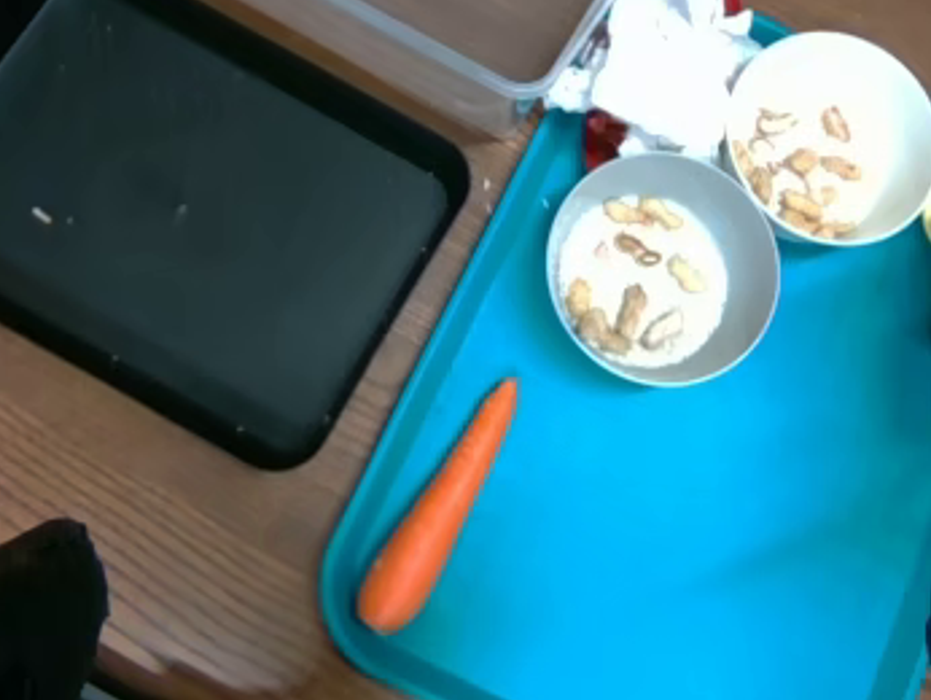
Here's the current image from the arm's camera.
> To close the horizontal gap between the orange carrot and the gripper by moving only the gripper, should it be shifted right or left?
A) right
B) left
B
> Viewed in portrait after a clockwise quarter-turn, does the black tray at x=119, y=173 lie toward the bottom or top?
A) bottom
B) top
B
